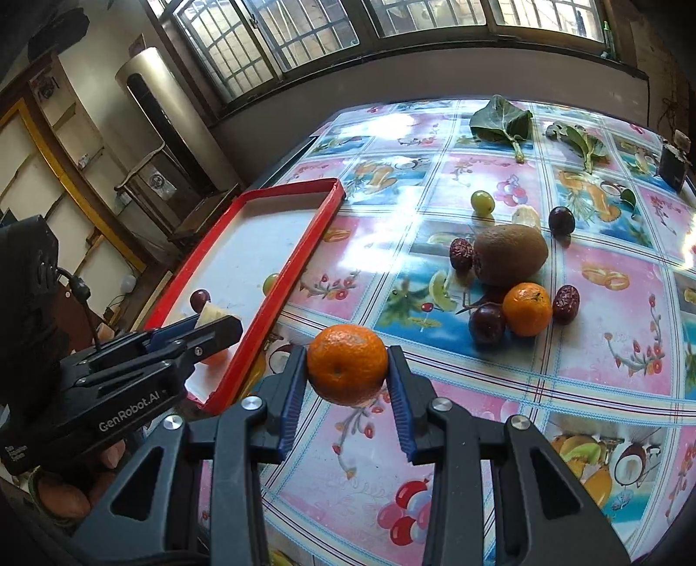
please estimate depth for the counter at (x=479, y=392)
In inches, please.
5.8 in
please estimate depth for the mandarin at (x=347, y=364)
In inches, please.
4.2 in
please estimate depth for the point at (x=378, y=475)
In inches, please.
5.3 in
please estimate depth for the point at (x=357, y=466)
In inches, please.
5.7 in
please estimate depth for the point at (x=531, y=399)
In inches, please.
5.0 in
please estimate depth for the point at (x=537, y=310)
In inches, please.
5.3 in
